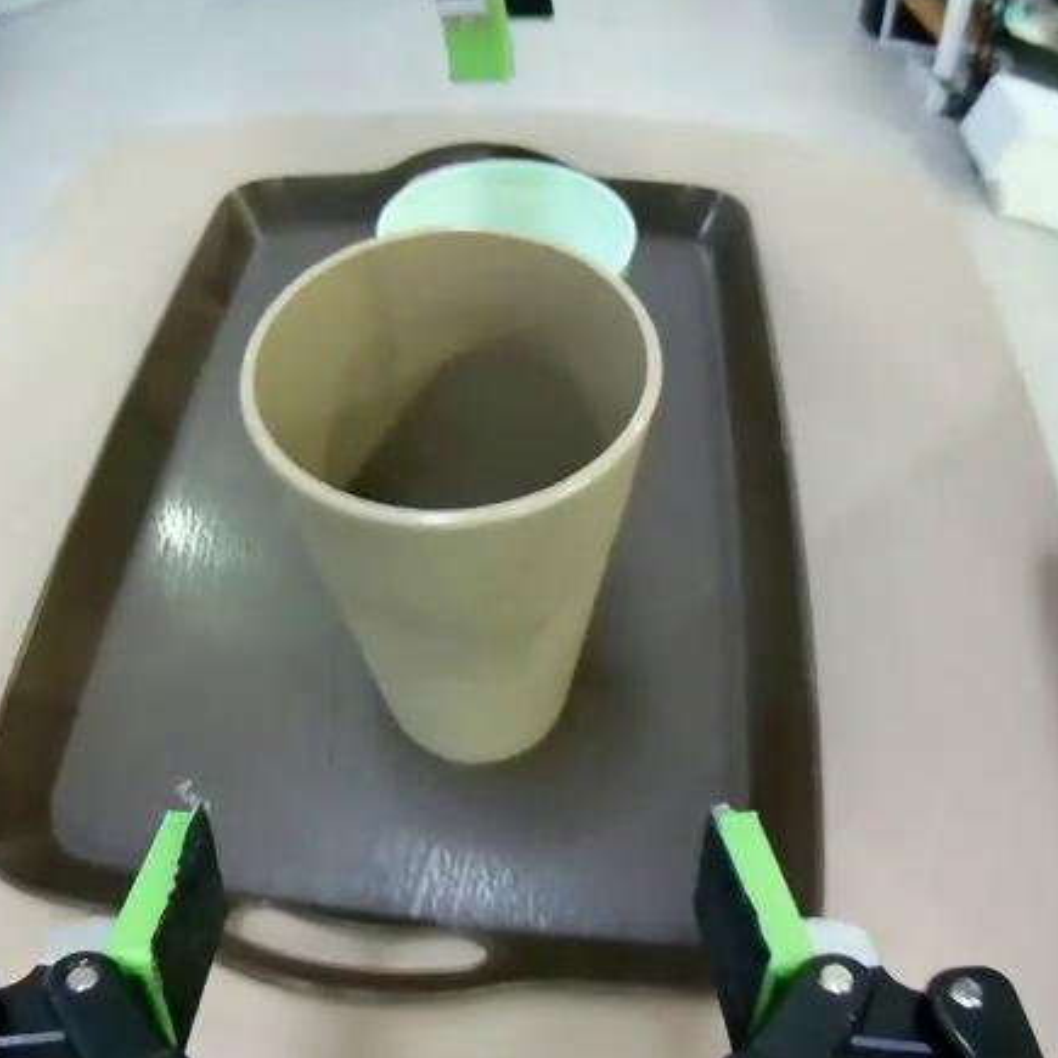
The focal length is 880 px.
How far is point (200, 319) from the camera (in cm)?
41.9
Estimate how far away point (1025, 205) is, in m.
1.709
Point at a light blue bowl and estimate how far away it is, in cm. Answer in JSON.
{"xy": [560, 205], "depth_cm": 39.7}
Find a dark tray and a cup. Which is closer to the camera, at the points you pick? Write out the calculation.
Dark tray: pixel (190, 667), depth ≈ 32.7 cm
Cup: pixel (451, 387), depth ≈ 24.4 cm
Compare the depths: 24.4 < 32.7
Answer: cup
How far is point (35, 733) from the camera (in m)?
0.303
